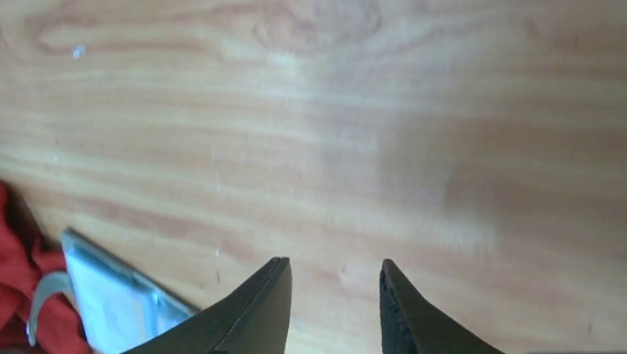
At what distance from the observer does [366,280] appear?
7.61 inches

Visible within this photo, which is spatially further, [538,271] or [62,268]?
[62,268]

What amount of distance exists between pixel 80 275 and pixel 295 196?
7.18 inches

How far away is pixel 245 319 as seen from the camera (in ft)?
0.31

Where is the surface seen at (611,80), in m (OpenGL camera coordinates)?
(0.072, 0.023, -0.116)

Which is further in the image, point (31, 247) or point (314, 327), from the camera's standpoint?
point (31, 247)

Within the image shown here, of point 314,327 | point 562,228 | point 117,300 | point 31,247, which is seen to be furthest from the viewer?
point 31,247

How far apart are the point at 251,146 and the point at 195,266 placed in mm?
92

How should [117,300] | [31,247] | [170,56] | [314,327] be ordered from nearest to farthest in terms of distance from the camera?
[170,56], [314,327], [117,300], [31,247]

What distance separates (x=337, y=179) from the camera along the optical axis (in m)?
0.18

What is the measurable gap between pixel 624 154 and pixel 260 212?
0.442ft

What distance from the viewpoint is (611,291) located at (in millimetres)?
139

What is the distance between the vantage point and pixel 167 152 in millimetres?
223

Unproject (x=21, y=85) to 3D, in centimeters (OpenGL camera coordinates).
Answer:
(-14.5, 4.5, -26.1)

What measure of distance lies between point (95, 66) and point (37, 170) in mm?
108

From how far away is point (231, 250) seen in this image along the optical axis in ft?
0.76

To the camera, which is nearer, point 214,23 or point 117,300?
point 214,23

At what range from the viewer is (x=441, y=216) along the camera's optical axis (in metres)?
0.16

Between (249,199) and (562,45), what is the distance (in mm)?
131

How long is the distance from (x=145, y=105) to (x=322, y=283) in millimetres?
105

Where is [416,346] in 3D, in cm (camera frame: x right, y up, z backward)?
(1.7, -2.8, -8.0)

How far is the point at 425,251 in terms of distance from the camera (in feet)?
0.56

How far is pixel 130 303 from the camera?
0.29m
